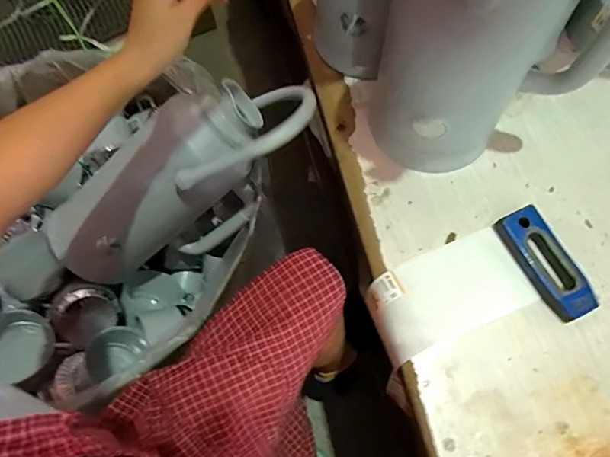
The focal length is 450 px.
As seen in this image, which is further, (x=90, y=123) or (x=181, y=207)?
(x=181, y=207)

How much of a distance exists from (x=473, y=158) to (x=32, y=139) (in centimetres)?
52.8

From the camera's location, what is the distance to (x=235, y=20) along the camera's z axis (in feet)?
6.462

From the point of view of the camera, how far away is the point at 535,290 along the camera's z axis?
1.762 ft

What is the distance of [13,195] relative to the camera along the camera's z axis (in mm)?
415

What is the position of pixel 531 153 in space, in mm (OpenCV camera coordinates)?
(314, -104, 618)

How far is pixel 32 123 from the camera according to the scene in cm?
41.2

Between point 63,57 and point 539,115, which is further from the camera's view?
point 63,57

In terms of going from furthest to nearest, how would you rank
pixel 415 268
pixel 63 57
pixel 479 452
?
pixel 63 57 > pixel 415 268 > pixel 479 452

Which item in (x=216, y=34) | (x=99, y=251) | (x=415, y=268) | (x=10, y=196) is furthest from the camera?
(x=216, y=34)

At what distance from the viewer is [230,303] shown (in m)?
0.534

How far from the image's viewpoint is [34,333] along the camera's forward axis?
2.585ft

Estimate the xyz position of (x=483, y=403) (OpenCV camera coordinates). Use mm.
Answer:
(201, 198, 504)

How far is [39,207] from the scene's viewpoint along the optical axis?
816mm

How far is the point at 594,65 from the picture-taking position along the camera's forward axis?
458 millimetres

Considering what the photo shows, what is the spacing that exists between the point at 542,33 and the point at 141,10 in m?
0.386

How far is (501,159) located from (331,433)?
2.717ft

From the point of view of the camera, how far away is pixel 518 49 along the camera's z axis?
422 mm

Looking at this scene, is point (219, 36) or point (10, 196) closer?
point (10, 196)

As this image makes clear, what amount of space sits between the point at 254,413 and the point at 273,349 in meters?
0.080

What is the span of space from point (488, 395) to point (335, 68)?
50.7 cm

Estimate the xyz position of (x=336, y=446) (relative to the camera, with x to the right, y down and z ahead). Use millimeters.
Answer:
(79, 548, 1118)

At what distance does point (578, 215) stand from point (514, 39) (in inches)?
11.31
